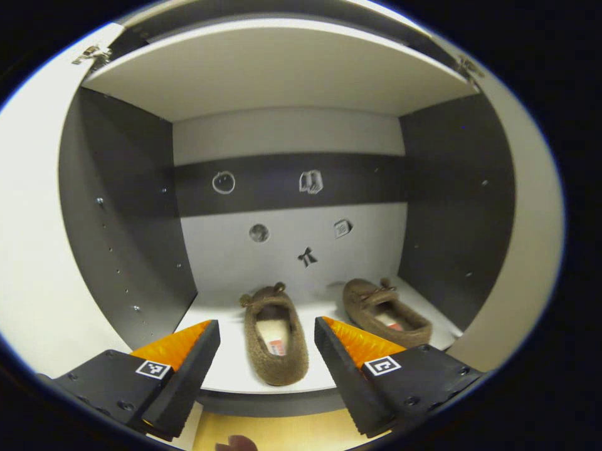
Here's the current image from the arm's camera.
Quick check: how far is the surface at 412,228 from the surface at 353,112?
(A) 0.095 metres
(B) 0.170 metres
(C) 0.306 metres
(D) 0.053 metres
C
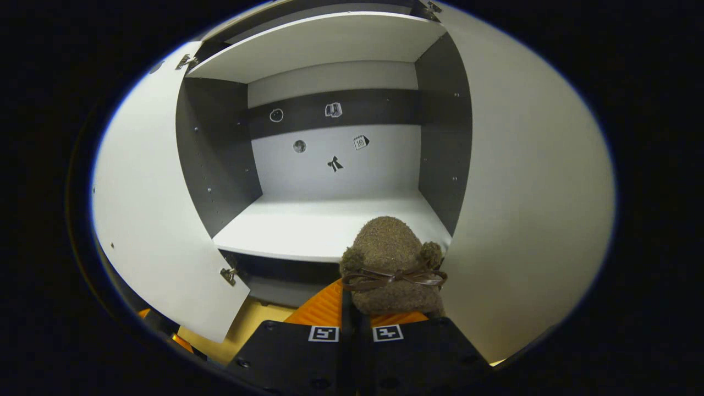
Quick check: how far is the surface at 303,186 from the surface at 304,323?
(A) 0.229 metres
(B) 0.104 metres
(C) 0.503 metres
C
